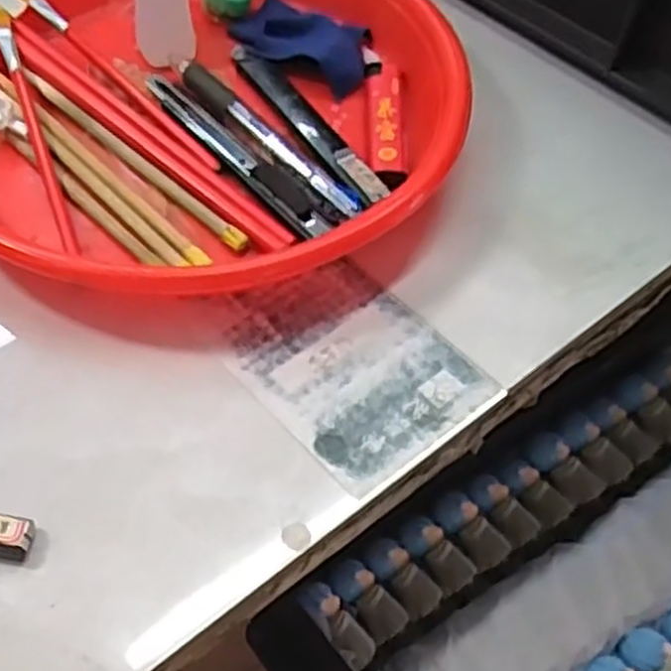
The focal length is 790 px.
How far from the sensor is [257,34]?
1.473 feet

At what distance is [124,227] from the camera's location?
0.359 m

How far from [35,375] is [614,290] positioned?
251 mm

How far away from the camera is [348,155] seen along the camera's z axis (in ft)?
1.269

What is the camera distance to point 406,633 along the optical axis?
44.8 cm

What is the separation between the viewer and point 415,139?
1.303ft

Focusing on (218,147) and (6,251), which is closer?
(6,251)

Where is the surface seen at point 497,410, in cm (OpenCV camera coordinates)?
(6.5, 3.2, 33.4)

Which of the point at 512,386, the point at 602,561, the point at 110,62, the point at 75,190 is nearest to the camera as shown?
the point at 512,386

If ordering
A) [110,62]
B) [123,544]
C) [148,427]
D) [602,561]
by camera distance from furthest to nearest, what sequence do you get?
[602,561], [110,62], [148,427], [123,544]

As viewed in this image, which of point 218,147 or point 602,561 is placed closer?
point 218,147

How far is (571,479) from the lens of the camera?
52.7cm

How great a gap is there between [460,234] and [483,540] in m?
0.200

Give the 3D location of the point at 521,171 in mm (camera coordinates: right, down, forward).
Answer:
(86, -75, 411)

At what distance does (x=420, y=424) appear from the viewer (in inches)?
12.49

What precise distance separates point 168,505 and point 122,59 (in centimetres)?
25.9

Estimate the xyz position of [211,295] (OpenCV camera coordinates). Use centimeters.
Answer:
(-5.4, -1.6, 34.3)

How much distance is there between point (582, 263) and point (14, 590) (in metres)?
0.278

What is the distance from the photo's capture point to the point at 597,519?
1.655 ft

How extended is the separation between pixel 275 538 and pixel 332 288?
124 mm

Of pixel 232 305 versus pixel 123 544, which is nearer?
pixel 123 544

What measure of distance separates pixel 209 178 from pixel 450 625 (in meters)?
0.280

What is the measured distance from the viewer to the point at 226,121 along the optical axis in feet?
1.302
